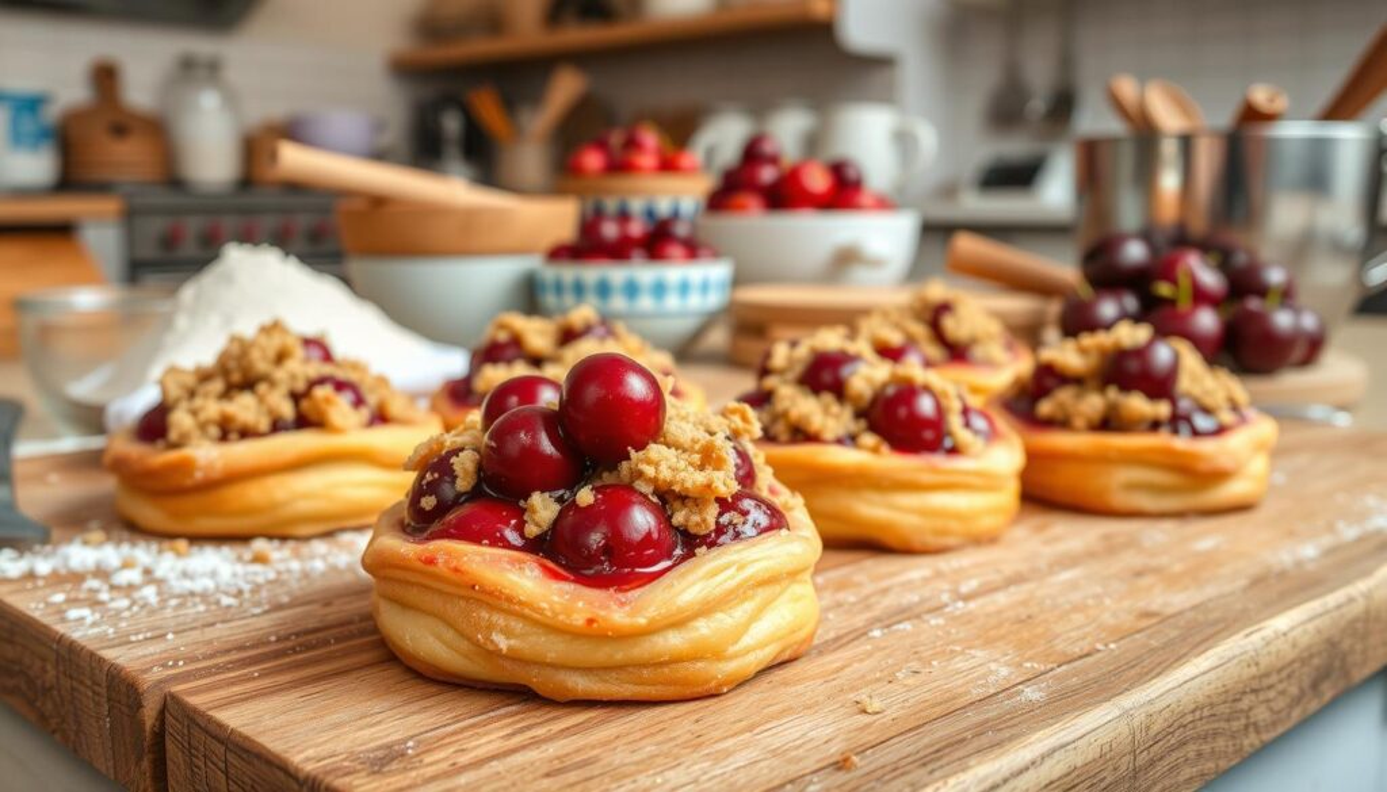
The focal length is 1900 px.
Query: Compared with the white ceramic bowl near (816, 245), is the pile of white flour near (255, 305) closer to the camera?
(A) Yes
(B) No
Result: A
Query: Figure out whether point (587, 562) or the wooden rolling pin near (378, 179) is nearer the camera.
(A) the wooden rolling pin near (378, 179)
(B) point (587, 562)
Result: B
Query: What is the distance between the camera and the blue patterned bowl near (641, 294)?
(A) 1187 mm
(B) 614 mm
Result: A
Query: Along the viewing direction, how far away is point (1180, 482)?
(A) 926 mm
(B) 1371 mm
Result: A
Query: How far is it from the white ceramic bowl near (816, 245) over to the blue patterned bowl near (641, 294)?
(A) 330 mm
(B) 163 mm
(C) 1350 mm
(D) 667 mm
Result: B
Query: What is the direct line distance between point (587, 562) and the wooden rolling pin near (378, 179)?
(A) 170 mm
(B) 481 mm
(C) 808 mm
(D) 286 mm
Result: B
